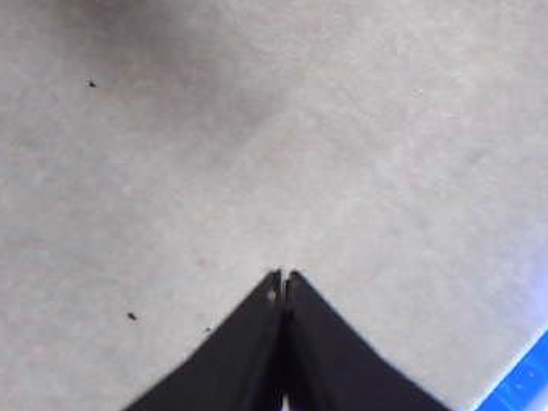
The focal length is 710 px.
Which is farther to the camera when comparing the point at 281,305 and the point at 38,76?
the point at 38,76

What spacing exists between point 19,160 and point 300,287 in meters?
0.288

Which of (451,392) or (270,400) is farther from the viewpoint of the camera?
(451,392)

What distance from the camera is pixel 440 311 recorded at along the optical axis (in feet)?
1.206

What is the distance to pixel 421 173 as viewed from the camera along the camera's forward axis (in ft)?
1.225

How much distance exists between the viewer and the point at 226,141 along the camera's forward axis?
374 mm

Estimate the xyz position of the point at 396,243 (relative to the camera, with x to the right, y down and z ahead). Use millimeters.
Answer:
(63, 20, 370)

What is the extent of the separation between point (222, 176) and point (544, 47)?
18.7cm

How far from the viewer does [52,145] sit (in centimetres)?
37.4

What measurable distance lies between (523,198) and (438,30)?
3.94 inches

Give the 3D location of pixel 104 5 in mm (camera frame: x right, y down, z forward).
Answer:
(-92, -108, 380)

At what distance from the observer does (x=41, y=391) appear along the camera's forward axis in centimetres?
36.5

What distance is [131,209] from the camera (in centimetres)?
37.2

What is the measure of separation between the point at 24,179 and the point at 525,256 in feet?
0.859

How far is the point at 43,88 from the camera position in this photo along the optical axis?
0.377 meters

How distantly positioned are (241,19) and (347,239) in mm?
131

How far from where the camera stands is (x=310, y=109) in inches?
14.81

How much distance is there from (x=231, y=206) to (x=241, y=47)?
8.6 centimetres

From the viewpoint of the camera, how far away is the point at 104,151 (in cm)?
37.4

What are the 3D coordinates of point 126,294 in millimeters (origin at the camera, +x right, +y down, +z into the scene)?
(-75, 45, 368)

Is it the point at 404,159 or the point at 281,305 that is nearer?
the point at 281,305
